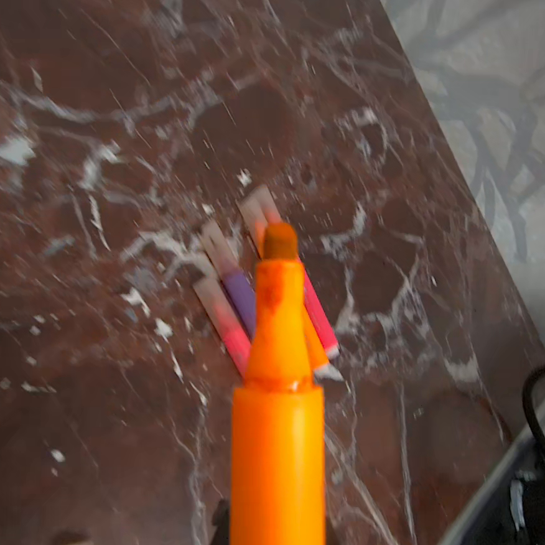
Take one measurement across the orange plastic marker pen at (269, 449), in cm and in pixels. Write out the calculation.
Actual size ≈ 1.4 cm
Opposite edges: (231, 449), (323, 449)
Apparent size = 323 - 231 = 92 px
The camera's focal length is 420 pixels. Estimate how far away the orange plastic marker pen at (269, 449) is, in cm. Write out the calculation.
Depth = focal length × actual size / apparent size = 420 × 1.4 / 92 = 6.4 cm
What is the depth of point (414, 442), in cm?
35.5
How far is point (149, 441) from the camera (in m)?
0.228
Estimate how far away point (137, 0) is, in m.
0.332
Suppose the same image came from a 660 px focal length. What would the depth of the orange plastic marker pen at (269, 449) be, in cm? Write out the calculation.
Depth = focal length × actual size / apparent size = 660 × 1.4 / 92 = 10.0 cm
